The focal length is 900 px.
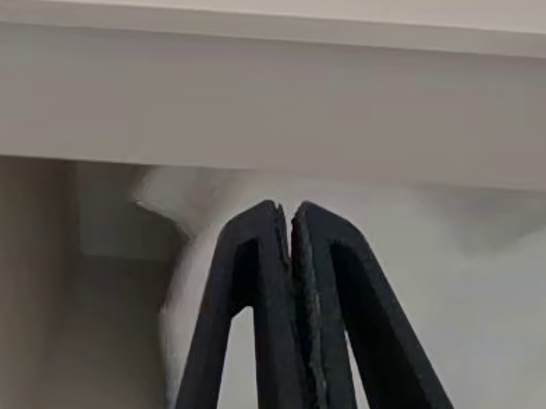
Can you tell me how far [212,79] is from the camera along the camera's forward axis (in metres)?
0.49

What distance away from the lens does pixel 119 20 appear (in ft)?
1.51

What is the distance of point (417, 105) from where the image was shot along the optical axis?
19.54 inches

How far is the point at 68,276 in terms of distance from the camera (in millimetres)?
955

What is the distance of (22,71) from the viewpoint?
1.593ft

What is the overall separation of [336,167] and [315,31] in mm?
90

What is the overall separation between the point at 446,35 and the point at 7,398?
1.501 ft

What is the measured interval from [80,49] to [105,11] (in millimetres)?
28

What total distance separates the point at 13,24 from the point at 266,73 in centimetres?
13.2

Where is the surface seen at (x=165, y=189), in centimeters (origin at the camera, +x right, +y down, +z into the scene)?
(-8.9, -1.1, 74.8)

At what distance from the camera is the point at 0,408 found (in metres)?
0.70

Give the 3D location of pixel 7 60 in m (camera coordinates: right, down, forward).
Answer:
(-0.141, -0.076, 0.482)

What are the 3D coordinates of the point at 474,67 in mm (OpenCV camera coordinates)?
(102, -69, 482)

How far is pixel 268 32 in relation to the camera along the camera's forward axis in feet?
1.53

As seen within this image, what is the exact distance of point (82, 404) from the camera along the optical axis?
860 millimetres

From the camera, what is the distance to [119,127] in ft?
1.67
